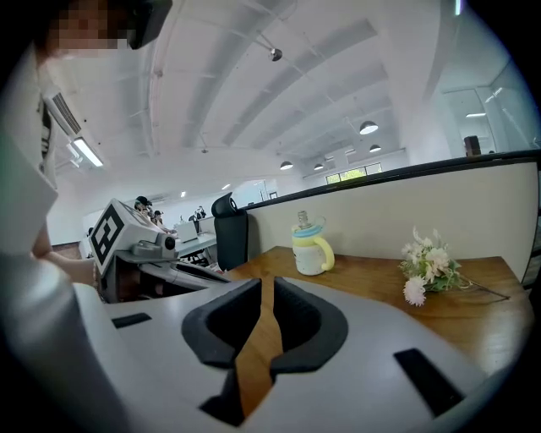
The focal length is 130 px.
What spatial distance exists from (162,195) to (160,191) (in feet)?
0.725

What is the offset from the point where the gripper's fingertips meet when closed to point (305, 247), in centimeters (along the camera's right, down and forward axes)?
(12.3, 5.4, 28.7)

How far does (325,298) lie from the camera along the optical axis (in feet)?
0.223

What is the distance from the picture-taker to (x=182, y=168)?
3.748 m

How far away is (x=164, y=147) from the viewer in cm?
297.3

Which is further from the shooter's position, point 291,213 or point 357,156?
point 357,156

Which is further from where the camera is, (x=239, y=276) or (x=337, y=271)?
(x=239, y=276)

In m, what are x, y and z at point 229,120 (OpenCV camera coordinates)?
(-1.147, -2.699, 3.114)

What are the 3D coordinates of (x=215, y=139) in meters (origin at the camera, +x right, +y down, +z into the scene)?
(-1.791, -2.491, 3.759)

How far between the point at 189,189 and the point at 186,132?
1965 mm

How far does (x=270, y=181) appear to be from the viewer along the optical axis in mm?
5589

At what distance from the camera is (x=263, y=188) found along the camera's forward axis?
5.545 m

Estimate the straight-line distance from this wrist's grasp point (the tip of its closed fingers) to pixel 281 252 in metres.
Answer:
0.585

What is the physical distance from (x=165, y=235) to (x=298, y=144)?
5.849 m

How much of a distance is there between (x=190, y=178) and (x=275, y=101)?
12.032ft

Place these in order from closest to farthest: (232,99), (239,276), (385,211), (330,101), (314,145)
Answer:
(385,211) → (239,276) → (232,99) → (330,101) → (314,145)

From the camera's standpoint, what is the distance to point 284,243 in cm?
72.4

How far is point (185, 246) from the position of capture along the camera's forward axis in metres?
1.390

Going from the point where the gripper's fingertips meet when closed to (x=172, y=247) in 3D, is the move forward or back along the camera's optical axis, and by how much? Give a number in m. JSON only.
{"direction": "forward", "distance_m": 0.042}

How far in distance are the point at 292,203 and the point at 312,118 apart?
4.387 m

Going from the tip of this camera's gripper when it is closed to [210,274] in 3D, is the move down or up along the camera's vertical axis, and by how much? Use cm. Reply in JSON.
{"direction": "down", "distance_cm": 2.1}

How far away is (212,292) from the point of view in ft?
0.231

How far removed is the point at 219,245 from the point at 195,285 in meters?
1.070

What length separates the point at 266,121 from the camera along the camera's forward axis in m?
3.522

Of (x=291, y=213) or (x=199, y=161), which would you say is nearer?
(x=291, y=213)

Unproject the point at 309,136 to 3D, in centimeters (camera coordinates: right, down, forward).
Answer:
(159.4, -305.9, 446.6)

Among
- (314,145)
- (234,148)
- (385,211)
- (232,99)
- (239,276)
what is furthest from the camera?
(314,145)
